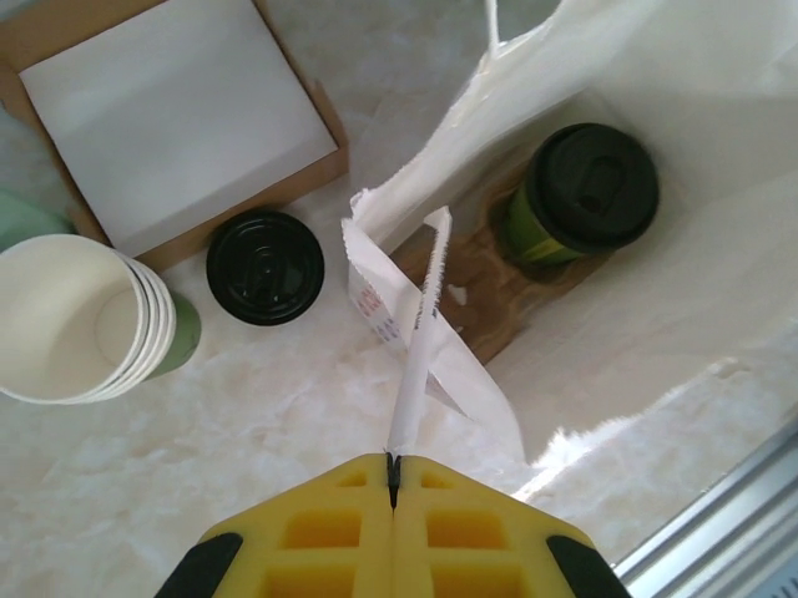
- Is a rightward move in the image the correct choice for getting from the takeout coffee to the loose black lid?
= no
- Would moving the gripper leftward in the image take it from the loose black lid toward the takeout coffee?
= no
